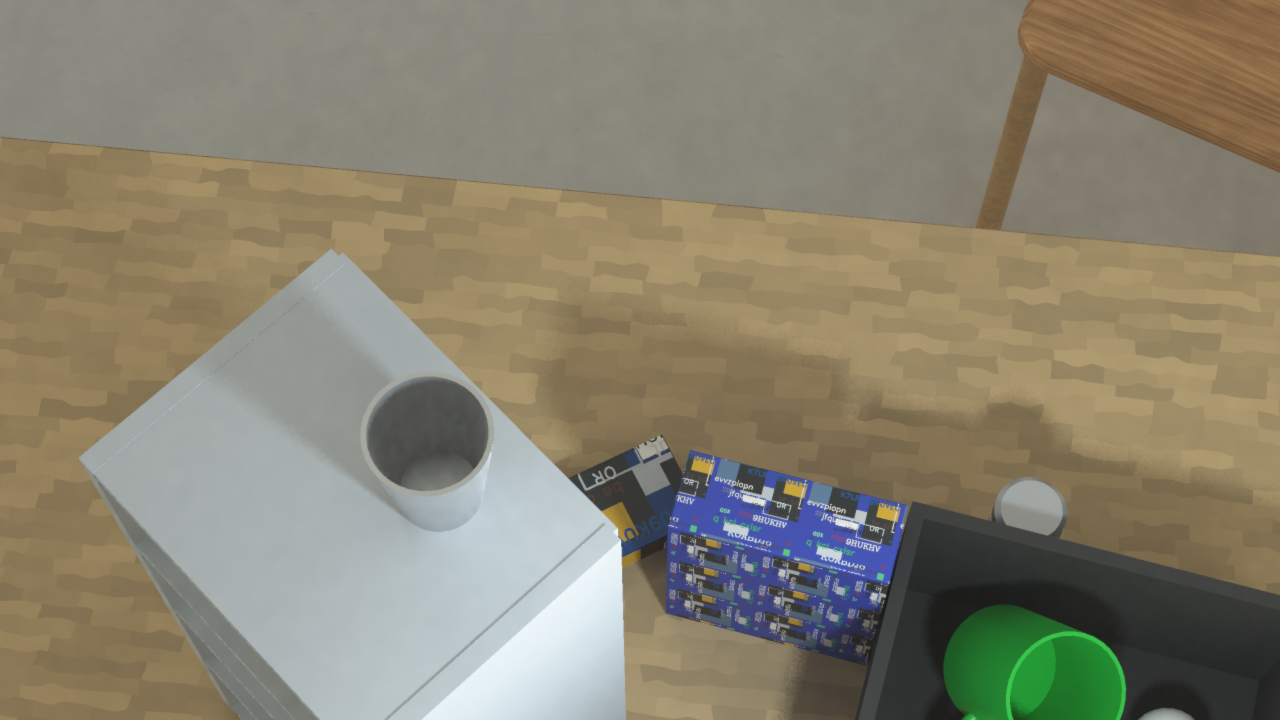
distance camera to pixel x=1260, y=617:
1.81 metres
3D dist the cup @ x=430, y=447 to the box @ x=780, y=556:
0.40 metres
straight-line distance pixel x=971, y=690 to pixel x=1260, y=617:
0.21 metres
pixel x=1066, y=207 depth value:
2.91 metres
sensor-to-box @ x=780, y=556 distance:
1.76 metres
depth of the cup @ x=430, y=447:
1.43 metres
